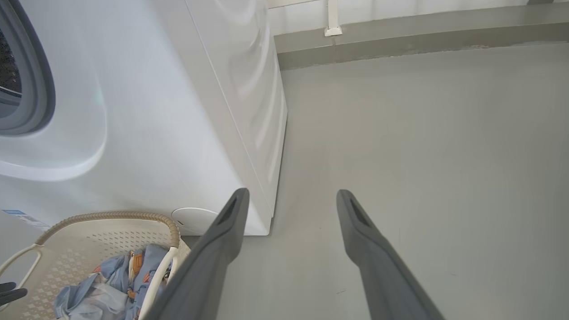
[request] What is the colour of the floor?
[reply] Grey
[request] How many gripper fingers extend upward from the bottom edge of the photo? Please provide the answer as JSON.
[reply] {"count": 2}
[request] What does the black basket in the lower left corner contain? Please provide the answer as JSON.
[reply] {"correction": "The basket is cream or beige, not black.", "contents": "fabric items that look like laundry"}
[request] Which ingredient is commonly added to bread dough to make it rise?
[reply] Yeast
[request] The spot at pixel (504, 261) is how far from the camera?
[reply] It's 32.3 cm away.
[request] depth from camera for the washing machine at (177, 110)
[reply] 21.6 cm, roughly.
